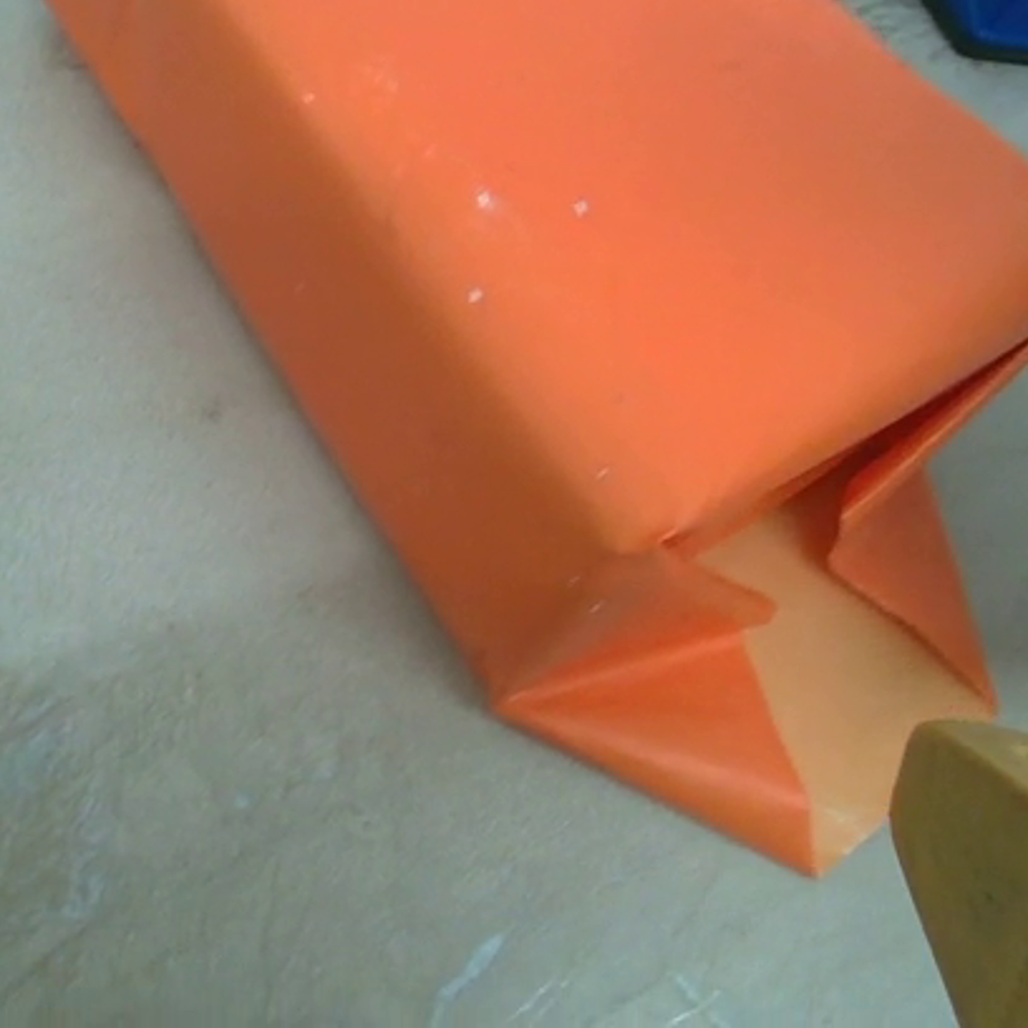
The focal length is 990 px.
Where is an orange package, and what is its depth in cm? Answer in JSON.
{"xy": [631, 273], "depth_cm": 16.9}
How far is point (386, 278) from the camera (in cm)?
17.1
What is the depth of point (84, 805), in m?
0.17
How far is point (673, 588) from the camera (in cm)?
16.2
